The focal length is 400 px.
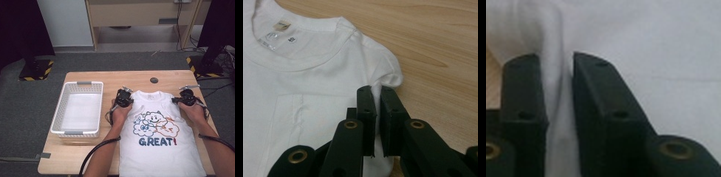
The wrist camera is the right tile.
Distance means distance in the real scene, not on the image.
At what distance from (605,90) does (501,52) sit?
3.2 centimetres

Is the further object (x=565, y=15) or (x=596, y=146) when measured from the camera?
(x=565, y=15)

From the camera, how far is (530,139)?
0.074m

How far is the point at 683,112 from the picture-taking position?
106 mm

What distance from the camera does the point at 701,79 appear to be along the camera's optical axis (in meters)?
0.112

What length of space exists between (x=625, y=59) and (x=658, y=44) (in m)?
0.012

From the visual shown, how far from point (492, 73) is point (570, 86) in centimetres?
2.4

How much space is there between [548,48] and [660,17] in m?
0.040

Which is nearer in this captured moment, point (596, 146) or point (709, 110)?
point (596, 146)

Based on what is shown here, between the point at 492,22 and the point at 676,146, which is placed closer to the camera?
the point at 676,146

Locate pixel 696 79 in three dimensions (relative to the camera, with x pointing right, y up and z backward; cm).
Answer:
(2.4, 0.3, -11.2)

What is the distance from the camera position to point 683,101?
0.107 metres

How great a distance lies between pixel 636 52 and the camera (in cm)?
11.3

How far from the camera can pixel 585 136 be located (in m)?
0.087

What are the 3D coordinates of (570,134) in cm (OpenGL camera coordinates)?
(-0.8, -1.1, -9.3)

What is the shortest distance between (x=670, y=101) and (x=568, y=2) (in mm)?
40

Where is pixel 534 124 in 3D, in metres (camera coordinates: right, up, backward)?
(-0.013, -0.007, -0.074)

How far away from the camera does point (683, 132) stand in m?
0.104

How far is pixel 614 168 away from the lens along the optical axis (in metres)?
0.078

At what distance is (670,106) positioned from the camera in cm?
10.6

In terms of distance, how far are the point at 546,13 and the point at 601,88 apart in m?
0.028
